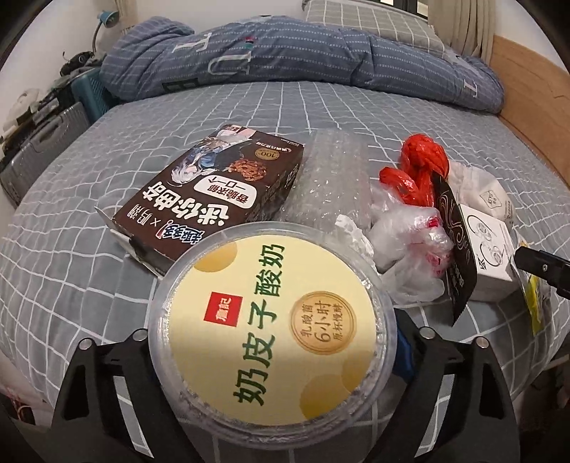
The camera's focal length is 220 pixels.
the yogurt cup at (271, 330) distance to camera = 7 centimeters
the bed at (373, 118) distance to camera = 38 centimeters
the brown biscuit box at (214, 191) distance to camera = 14 centimeters
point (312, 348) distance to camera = 6 centimeters
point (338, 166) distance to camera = 17 centimeters
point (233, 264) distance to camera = 8 centimeters
